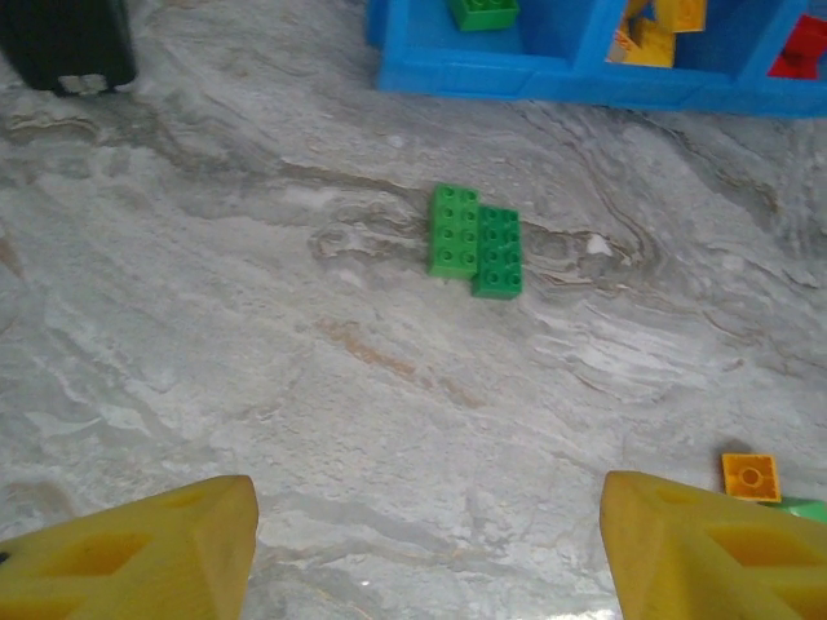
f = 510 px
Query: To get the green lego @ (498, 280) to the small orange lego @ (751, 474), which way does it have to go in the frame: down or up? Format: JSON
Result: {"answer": "down"}
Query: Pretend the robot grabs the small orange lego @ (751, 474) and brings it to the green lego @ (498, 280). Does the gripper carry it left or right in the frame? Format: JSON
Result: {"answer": "left"}
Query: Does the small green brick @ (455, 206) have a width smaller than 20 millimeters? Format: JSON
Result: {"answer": false}
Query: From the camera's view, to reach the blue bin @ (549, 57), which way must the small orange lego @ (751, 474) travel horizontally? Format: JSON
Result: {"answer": "left"}
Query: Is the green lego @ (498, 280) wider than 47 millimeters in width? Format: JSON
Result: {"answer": false}
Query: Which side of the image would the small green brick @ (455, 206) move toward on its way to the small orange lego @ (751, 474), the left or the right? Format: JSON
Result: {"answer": "right"}
